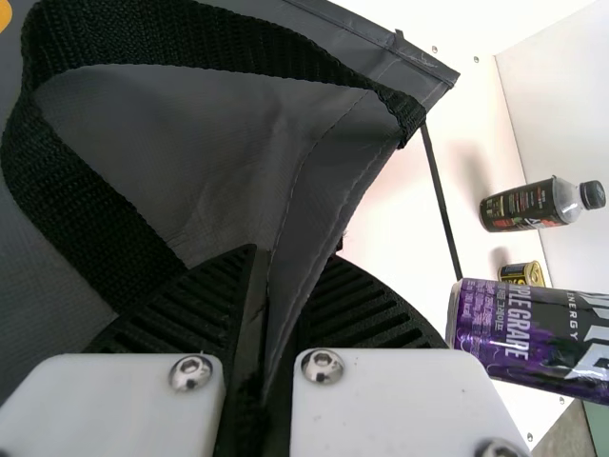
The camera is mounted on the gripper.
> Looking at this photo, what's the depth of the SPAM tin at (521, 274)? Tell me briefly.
Its depth is about 61.0 cm.
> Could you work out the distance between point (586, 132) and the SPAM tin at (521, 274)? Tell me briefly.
Around 28.9 cm.
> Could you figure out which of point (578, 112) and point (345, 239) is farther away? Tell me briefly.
The farther one is point (578, 112).
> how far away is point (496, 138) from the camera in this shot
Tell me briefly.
Depth: 70.2 cm.
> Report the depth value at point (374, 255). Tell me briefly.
I'd say 46.9 cm.
